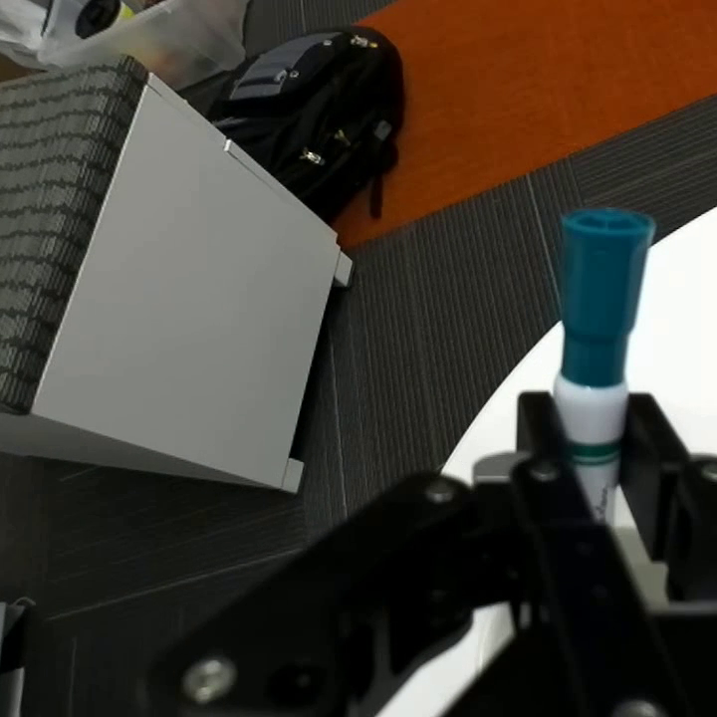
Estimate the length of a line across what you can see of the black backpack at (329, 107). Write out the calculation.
Physical size ≈ 33.2 cm
Edge pixels: (266, 52), (394, 164)
Size in the image = √((394 - 266)² + (164 - 52)²) = 170 px
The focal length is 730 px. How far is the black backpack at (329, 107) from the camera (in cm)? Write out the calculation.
Distance from the camera = focal length · physical size / size in the image = 730 · 33.2 / 170 = 142.6 cm
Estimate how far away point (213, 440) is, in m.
1.052
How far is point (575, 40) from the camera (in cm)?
133.3
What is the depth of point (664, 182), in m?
1.155
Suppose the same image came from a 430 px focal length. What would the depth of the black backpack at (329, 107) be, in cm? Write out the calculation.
Distance from the camera = focal length · physical size / size in the image = 430 · 33.2 / 170 = 84.0 cm
